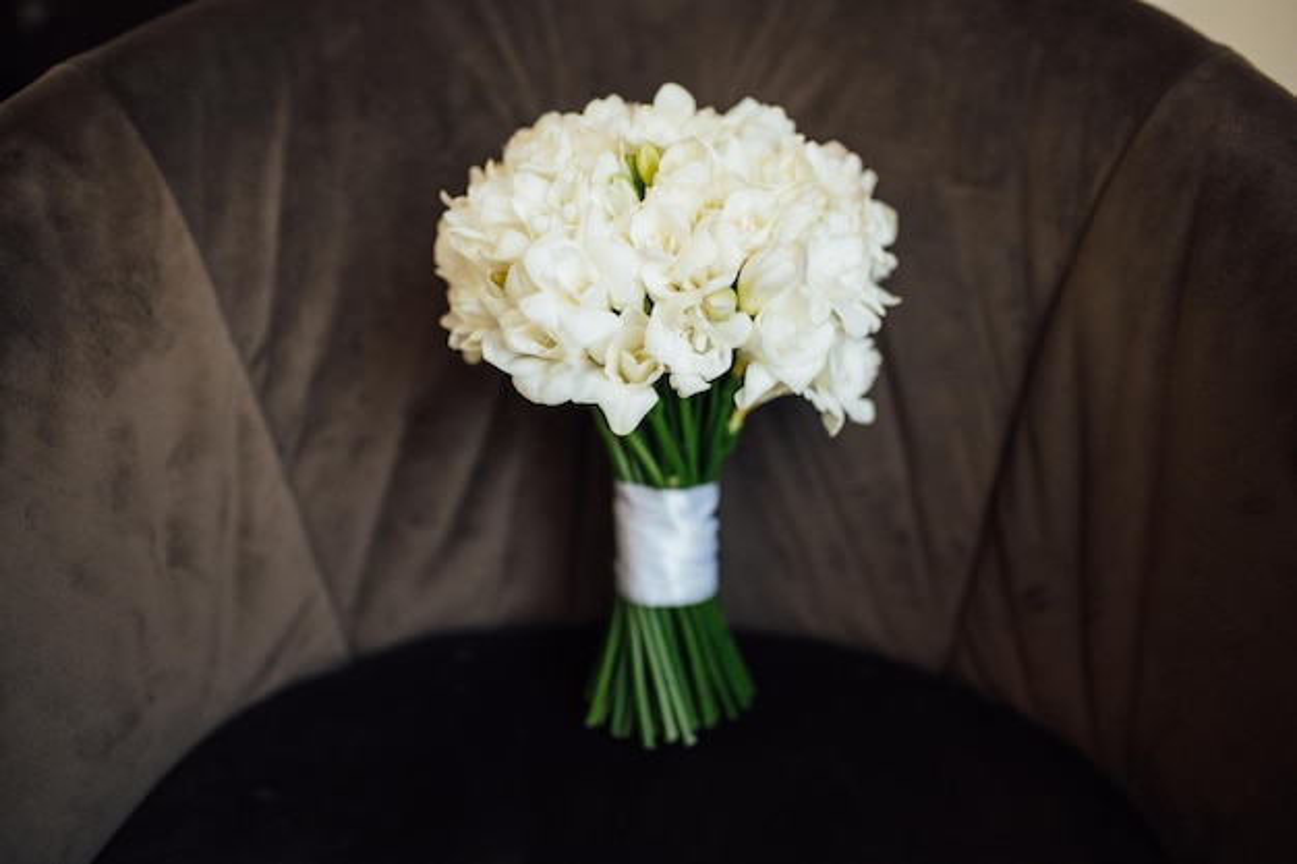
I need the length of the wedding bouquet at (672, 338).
about 273 mm
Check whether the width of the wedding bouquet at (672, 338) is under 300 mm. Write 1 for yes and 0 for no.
1
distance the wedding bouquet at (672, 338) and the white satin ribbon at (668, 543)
about 136 mm
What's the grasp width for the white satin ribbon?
about 46 mm
